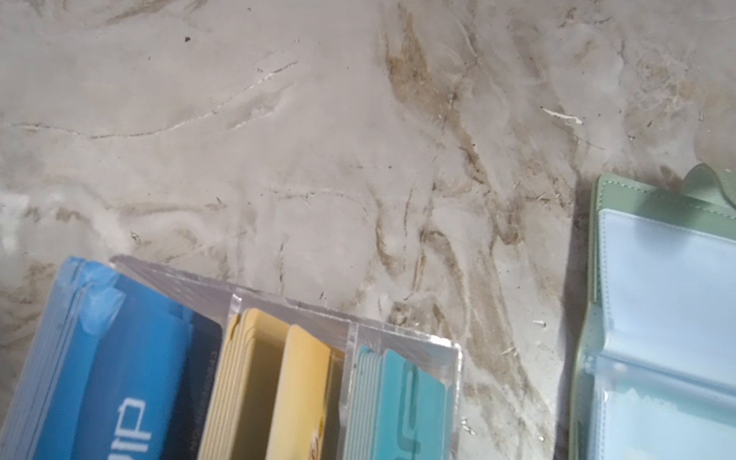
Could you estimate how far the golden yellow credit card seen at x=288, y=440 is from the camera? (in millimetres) The camera is 100 millimetres from the golden yellow credit card seen at x=288, y=440.
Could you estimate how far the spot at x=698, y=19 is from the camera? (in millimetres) The camera is 276 millimetres from the spot at x=698, y=19.
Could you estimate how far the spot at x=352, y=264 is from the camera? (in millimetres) The camera is 183 millimetres from the spot at x=352, y=264.
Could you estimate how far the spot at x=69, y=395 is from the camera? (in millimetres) The camera is 79 millimetres from the spot at x=69, y=395.
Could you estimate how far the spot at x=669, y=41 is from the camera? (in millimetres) The camera is 267 millimetres from the spot at x=669, y=41.
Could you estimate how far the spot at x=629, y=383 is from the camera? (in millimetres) The camera is 179 millimetres from the spot at x=629, y=383.
